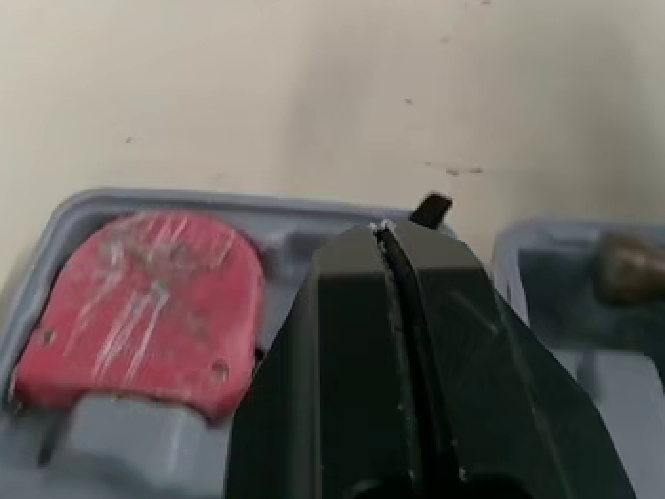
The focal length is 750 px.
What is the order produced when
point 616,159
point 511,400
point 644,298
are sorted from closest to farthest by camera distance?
point 511,400 → point 644,298 → point 616,159

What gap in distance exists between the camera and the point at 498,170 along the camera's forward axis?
0.795 ft

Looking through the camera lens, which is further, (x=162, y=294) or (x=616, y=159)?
(x=616, y=159)

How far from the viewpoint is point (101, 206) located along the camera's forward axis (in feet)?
0.725

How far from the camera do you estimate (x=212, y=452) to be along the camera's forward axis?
18.0cm

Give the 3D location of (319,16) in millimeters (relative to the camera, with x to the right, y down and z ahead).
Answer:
(-5, -93, 293)

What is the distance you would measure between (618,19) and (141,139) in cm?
19.1

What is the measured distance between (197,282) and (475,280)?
134 millimetres

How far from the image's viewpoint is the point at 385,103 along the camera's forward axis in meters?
0.261

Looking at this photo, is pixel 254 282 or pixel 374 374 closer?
pixel 374 374

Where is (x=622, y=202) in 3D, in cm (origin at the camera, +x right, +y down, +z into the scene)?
(9.0, -1.5, 23.5)

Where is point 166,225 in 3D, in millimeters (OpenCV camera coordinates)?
(-47, -7, 212)

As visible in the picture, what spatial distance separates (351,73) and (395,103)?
2.3cm

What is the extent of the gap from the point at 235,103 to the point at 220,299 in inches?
3.58

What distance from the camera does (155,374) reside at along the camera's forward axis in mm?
185

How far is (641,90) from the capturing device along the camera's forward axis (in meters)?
0.266

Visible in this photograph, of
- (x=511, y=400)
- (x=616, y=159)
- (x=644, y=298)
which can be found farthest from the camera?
(x=616, y=159)

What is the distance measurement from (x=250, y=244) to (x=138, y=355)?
1.68 inches

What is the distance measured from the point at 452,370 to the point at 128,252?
0.156m

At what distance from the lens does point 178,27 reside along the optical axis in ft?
0.948

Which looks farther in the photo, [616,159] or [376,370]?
[616,159]

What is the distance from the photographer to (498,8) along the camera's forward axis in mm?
296

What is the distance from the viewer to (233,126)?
254 millimetres
